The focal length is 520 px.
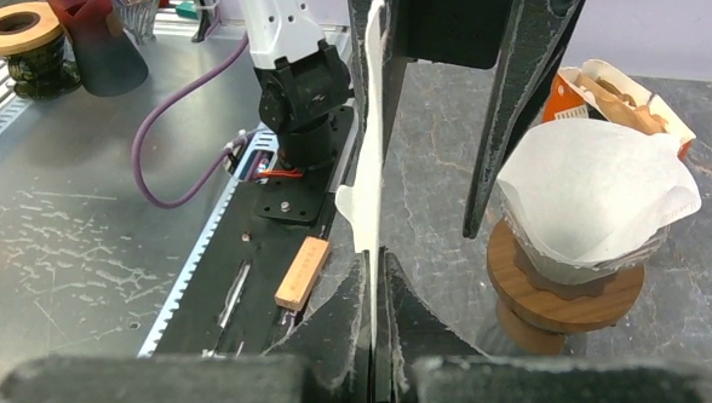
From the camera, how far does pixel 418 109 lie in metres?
0.68

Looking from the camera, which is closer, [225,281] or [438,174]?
[225,281]

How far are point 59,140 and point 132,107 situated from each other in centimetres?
9.9

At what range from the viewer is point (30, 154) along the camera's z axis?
2.193 ft

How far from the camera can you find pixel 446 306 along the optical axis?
48.1cm

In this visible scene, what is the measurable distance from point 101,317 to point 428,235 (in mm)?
324

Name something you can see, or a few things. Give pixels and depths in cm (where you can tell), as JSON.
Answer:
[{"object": "wooden stand", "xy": [564, 298], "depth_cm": 31.5}, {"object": "coffee filter", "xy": [368, 154]}]

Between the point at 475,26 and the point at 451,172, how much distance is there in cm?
40.6

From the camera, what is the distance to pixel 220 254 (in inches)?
21.15

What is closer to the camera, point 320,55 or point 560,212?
point 560,212

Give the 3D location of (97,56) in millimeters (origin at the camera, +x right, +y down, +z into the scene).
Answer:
(-341, -192, 707)

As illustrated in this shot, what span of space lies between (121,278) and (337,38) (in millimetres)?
482

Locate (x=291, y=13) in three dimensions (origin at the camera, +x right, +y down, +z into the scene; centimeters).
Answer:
(-5.9, -17.2, 48.3)

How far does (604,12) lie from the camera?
72.7cm

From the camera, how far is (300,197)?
0.58 metres

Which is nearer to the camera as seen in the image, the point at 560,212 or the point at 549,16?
the point at 549,16

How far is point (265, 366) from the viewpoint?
3.4 cm

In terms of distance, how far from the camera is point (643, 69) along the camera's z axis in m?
0.78
